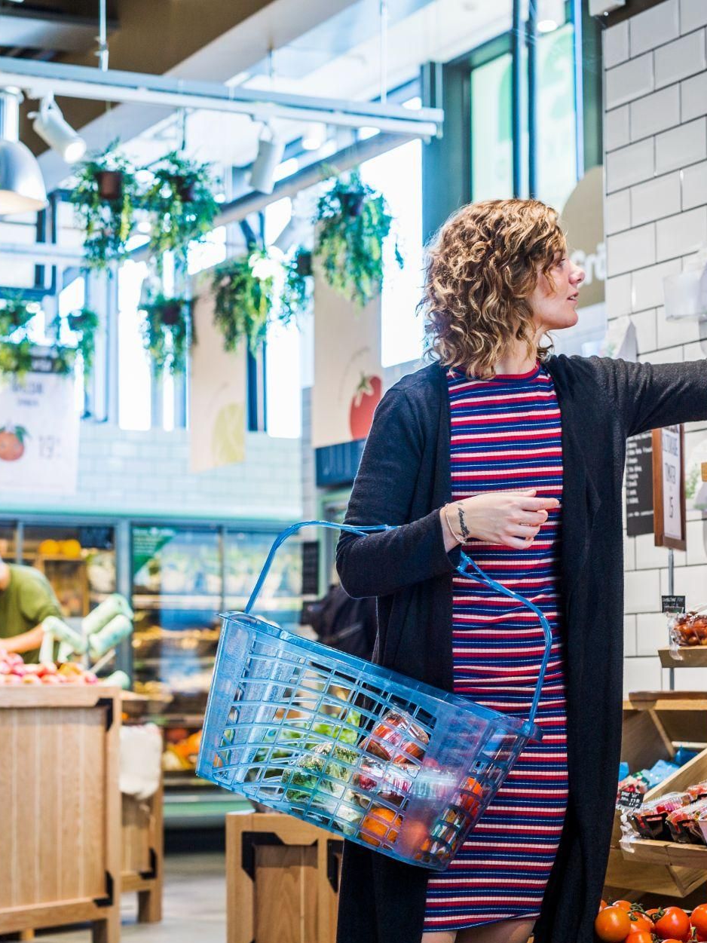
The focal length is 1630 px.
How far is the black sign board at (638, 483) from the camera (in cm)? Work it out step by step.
Edges: (639, 434), (638, 535)
True size ~ 30.3 cm
Size in pixels = sqrt((639 - 638)**2 + (535 - 434)**2) = 101 px
Depth = focal length * true size / size in pixels = 1630 * 30.3 / 101 = 489.0 cm
